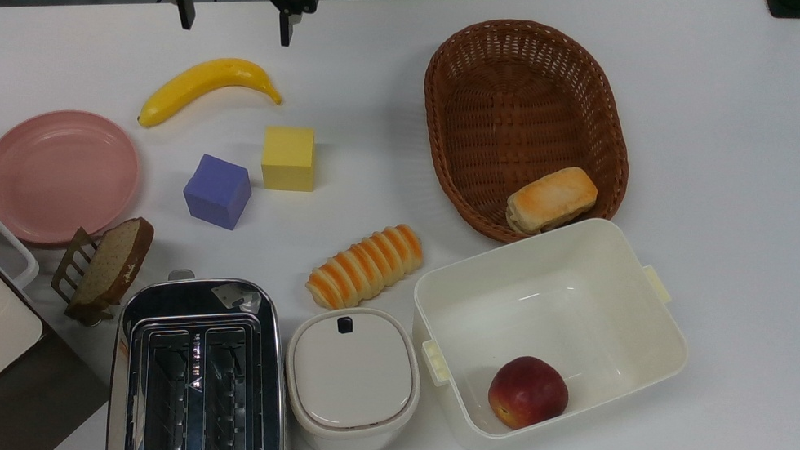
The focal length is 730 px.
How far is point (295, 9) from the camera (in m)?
0.628
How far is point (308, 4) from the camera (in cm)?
61.5
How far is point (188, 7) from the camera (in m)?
0.655
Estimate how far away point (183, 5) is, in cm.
64.1
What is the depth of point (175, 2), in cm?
64.4
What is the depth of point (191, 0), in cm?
65.8
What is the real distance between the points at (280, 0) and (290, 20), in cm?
2.6
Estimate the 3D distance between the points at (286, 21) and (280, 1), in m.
0.026
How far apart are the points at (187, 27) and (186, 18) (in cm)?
0.9
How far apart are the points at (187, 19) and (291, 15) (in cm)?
9.8
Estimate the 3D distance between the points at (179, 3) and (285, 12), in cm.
9.7
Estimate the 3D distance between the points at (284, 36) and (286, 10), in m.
0.031
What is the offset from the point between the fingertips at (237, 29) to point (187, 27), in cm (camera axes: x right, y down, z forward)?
-4.4, 0.0, -0.7
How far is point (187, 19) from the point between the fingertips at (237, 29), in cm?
4.5
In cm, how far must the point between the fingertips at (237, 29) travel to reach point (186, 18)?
4.6
